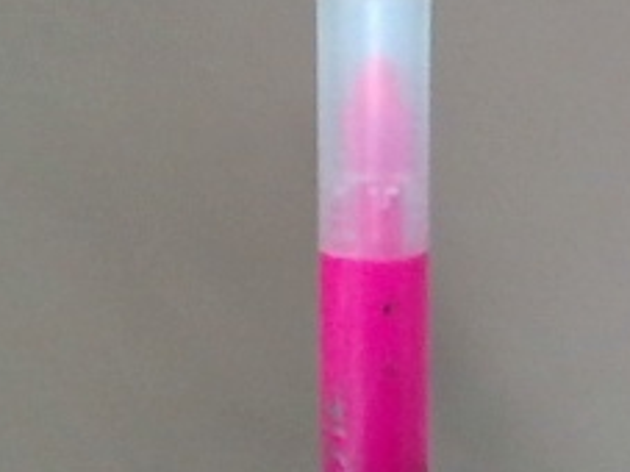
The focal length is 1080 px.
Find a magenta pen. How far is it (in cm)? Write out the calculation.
Location: (373, 76)
Edges: (320, 415), (428, 415)
Apparent size = 428 - 320 = 108 px
True size ~ 1.4 cm
Distance = focal length * true size / apparent size = 1080 * 1.4 / 108 = 14.0 cm
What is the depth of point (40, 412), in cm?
45.3
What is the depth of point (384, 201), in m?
0.139
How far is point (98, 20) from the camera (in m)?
0.414
